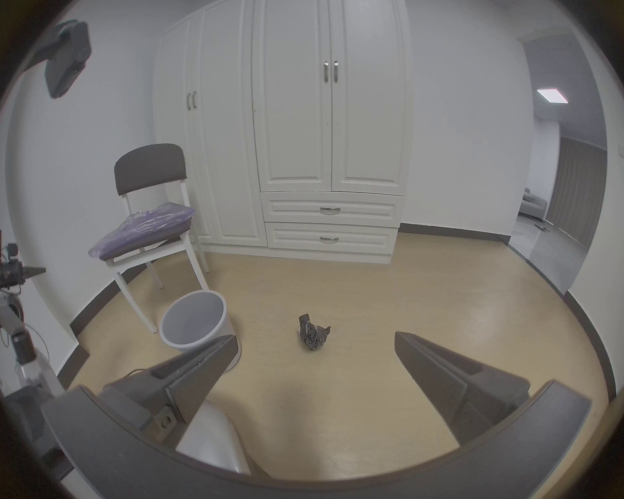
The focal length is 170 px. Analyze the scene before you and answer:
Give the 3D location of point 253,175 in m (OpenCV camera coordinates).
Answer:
(-0.325, -0.410, 0.886)

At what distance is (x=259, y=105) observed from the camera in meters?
0.69

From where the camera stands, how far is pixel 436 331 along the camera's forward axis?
608 millimetres

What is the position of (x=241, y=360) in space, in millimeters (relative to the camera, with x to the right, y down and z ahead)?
(-263, 409, 542)

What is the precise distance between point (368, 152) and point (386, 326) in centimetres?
80.7

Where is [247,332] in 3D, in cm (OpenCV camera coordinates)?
(-27.1, 34.6, 65.3)

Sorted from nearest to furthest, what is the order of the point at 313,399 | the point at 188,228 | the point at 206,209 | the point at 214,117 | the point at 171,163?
the point at 313,399
the point at 188,228
the point at 171,163
the point at 214,117
the point at 206,209

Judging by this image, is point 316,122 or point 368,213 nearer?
point 316,122

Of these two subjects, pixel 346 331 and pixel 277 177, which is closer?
pixel 346 331

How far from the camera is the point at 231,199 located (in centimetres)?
97.7

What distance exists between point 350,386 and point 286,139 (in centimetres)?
107.7

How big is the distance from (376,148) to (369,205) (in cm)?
29.3

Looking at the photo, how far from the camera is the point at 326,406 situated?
411 millimetres

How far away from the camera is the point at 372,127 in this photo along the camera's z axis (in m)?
0.69

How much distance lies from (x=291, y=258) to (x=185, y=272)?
0.74 metres

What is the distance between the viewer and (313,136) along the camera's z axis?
74.8 cm

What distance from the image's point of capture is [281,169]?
851 mm

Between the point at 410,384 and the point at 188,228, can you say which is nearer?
the point at 410,384

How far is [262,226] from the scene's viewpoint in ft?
3.42

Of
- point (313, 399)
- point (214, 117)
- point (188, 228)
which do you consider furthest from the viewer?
point (214, 117)

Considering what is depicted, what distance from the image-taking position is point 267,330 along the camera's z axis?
0.66 meters

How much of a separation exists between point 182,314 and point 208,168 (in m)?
0.83

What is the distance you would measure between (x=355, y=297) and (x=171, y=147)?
1200 mm
